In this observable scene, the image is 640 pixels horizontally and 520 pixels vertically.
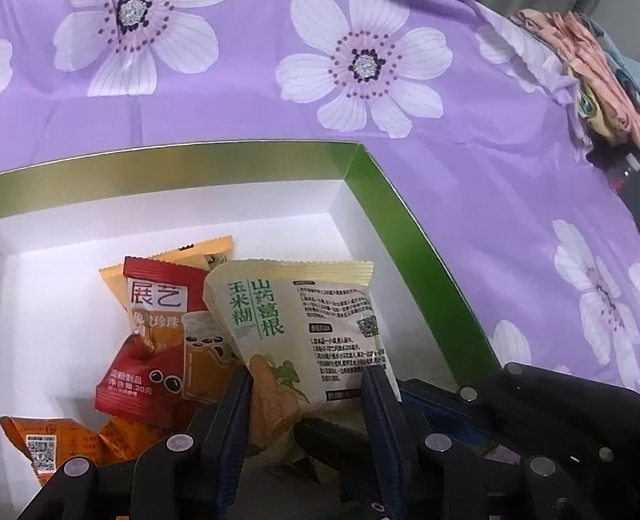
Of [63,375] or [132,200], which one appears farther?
[132,200]

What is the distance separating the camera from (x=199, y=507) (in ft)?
0.196

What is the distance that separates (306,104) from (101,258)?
0.964 ft

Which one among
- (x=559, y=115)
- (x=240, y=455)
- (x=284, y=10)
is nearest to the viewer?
(x=240, y=455)

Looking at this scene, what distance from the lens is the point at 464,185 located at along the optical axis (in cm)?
37.0

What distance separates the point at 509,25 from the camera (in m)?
0.412

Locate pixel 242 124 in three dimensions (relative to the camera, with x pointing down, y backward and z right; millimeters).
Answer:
(-137, -335, -77)

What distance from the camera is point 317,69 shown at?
0.402 metres

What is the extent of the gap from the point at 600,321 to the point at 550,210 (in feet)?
0.588

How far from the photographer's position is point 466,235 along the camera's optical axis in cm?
31.7

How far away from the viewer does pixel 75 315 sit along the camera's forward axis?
0.564 feet

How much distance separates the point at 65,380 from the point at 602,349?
47.9 centimetres

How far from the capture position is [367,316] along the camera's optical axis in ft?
0.436

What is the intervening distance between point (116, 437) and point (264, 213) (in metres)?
0.180

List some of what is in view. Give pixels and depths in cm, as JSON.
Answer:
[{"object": "cream sachet", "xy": [307, 333], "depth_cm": 12.0}, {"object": "green box", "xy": [139, 170], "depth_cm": 18.0}, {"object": "red packet", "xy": [139, 350], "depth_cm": 12.7}]

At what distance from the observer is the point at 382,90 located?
43.2 centimetres

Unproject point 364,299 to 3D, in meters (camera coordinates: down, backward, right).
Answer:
(0.015, -0.138, 0.017)

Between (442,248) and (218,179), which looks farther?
(442,248)
